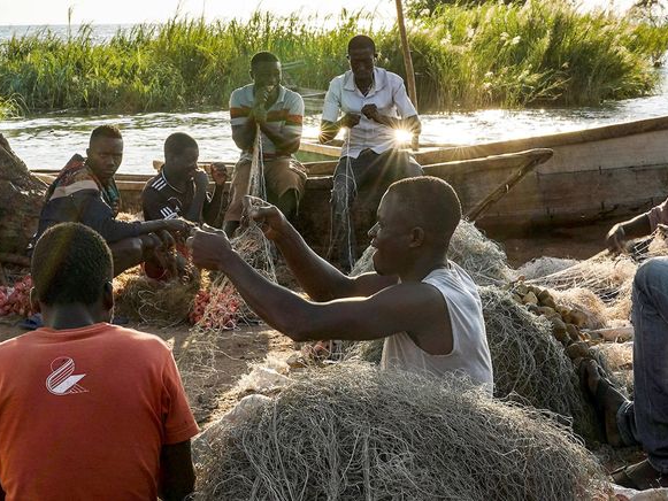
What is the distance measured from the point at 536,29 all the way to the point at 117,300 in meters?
16.5

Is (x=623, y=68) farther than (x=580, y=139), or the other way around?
(x=623, y=68)

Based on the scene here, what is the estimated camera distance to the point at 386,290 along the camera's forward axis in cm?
307

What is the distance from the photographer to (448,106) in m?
20.3

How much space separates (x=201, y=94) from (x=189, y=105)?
1.20ft

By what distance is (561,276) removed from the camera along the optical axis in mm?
6663

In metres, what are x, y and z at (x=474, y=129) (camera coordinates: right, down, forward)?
(2.28, -1.97, 17.32)

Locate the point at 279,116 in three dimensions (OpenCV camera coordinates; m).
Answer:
(-0.42, -1.04, 8.30)

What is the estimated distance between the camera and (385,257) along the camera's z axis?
3227 millimetres

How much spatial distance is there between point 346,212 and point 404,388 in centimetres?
566

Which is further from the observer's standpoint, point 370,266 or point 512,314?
point 370,266

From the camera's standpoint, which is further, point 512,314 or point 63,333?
point 512,314

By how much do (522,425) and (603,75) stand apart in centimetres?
2050

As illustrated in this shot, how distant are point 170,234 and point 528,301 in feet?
8.99

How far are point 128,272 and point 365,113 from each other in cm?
227

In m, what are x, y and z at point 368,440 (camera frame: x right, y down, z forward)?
(0.08, 0.44, 2.46)

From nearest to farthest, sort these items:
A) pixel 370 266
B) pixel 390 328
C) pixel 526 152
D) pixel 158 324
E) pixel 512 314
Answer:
pixel 390 328, pixel 512 314, pixel 370 266, pixel 158 324, pixel 526 152

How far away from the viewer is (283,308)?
9.86ft

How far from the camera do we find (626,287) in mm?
6262

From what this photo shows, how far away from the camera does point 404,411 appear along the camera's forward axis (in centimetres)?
255

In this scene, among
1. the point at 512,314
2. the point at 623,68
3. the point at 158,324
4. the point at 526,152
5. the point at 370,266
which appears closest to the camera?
the point at 512,314

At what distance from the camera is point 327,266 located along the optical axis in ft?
12.3

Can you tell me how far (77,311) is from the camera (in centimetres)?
268
